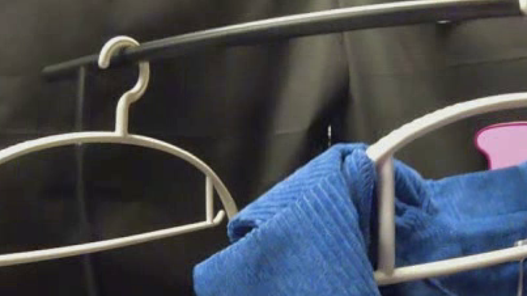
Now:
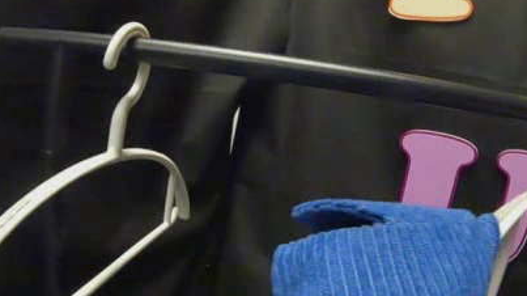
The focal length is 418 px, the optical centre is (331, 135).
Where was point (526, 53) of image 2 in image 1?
out of view
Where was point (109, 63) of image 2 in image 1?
[102, 63]
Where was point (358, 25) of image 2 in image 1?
[410, 42]
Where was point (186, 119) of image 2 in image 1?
[266, 162]
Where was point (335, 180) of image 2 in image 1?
hidden
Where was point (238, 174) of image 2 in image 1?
hidden
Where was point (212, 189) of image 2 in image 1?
hidden
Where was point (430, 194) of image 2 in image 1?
hidden
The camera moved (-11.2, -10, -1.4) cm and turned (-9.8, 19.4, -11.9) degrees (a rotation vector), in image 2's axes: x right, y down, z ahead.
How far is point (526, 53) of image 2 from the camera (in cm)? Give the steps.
In image 1: out of view, so can't triangulate
Depth by eye ≈ 69.4 cm
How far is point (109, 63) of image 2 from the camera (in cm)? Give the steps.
In image 1: (102, 63)
Lens distortion: too large to triangulate
Depth by eye ≈ 20.6 cm
